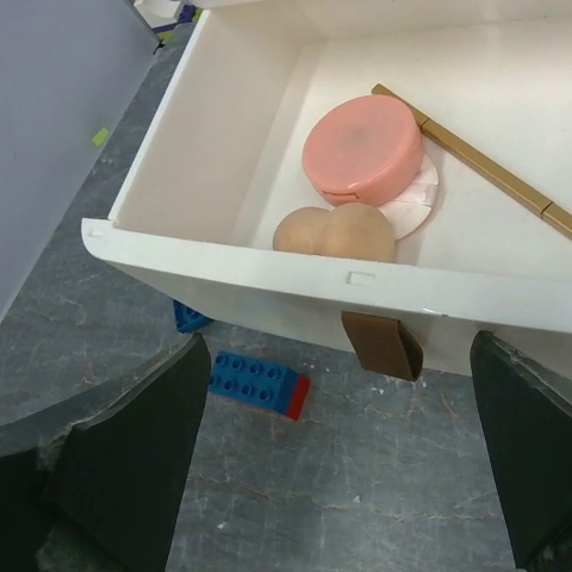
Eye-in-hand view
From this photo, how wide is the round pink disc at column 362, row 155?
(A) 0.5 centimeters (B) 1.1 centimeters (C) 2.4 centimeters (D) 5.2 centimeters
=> (D) 5.2 centimeters
